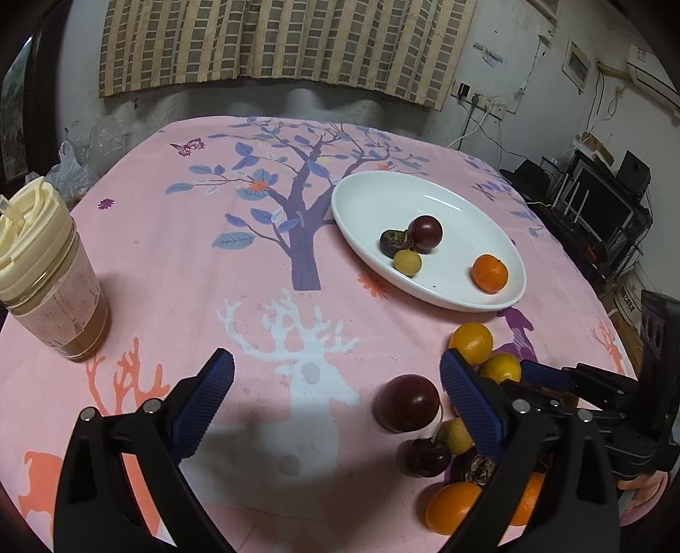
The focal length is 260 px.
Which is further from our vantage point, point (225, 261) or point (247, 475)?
point (225, 261)

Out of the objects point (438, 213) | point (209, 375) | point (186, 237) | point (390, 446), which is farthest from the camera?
point (438, 213)

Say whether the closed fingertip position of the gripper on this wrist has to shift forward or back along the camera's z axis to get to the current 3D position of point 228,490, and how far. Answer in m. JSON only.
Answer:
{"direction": "back", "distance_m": 0.025}

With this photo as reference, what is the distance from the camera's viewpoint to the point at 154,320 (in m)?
0.17

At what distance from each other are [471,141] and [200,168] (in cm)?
123.6

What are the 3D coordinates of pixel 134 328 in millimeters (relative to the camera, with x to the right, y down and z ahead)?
(-156, 37, 156)

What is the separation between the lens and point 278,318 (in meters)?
0.20

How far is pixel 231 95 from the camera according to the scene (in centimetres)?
77.2

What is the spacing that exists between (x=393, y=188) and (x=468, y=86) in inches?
39.51

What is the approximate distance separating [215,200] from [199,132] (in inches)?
10.51

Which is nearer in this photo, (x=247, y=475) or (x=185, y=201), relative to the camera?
(x=247, y=475)

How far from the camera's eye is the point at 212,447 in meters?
0.12

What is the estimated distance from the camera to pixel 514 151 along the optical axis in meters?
1.06

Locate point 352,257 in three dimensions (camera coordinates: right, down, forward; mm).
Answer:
(16, -22, 252)

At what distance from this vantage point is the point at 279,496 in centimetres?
11.1

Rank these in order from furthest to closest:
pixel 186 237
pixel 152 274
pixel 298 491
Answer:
pixel 186 237 > pixel 152 274 > pixel 298 491

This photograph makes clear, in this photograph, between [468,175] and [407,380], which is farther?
[468,175]

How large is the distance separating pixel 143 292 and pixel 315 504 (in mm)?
206

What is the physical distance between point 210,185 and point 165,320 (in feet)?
0.68

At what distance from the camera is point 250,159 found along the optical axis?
1.177ft

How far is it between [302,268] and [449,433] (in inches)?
7.16

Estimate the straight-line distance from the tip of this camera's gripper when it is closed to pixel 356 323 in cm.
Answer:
7.8

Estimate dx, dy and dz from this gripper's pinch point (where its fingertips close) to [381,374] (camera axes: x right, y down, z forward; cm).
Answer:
(3.3, 3.5, 5.1)

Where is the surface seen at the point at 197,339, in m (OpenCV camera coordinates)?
(-0.101, 0.043, 0.168)

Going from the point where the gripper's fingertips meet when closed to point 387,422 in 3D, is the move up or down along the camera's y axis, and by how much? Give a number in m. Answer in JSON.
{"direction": "down", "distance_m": 0.054}

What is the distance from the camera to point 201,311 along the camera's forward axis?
18.4 centimetres

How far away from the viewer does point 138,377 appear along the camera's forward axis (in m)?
0.13
